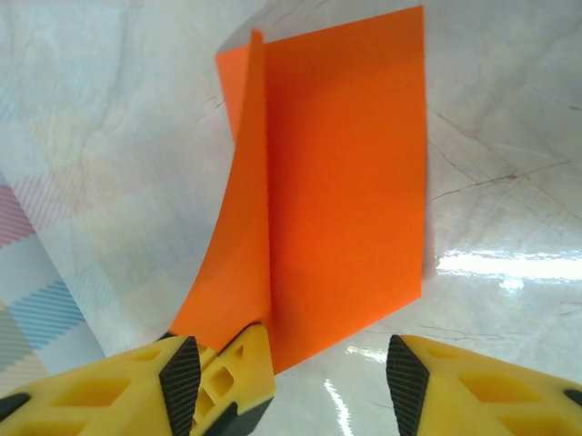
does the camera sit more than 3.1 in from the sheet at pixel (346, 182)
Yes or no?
Yes.
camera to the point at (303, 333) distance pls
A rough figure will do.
Approximately 7 in.
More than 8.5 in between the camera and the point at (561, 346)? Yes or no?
No.
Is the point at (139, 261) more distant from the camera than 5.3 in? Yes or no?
Yes.
